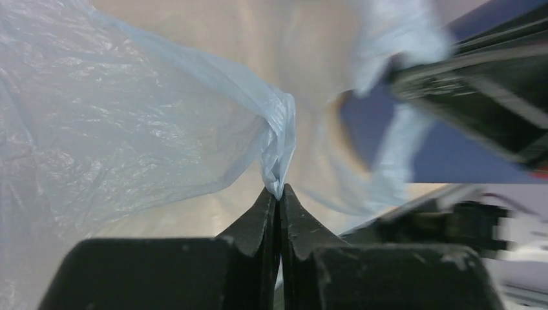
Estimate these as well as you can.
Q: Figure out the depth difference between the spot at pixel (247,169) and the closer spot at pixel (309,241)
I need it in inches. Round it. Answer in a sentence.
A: Measured from the camera, the spot at pixel (247,169) sits behind the spot at pixel (309,241) by 12 inches.
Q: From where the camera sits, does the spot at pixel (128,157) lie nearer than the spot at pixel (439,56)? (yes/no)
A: no
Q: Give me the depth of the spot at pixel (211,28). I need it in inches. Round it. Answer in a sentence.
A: The camera sees the spot at pixel (211,28) at a depth of 14 inches.
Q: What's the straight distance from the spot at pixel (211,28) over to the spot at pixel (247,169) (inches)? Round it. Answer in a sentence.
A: From the spot at pixel (211,28) to the spot at pixel (247,169) it is 8 inches.
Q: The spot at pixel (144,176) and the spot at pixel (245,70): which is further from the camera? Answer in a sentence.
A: In this photo, of the spot at pixel (144,176) and the spot at pixel (245,70), the more distant one is the spot at pixel (245,70).
